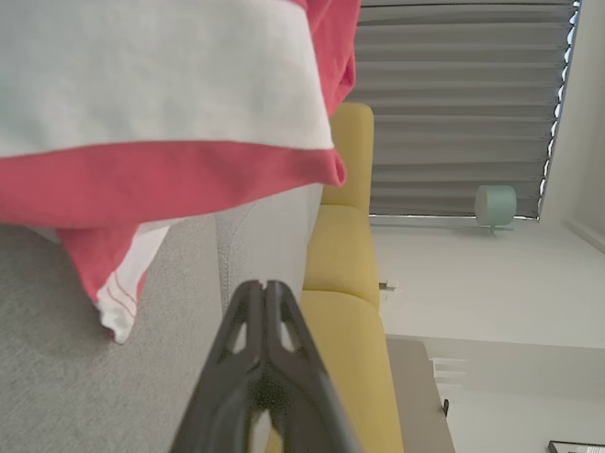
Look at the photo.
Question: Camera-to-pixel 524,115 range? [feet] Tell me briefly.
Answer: Estimated at 12.0 feet.

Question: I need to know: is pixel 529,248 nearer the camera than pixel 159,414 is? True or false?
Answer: false

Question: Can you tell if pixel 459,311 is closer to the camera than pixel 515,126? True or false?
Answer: true

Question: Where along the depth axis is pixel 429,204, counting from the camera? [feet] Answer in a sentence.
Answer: The camera is 12.8 feet from pixel 429,204.

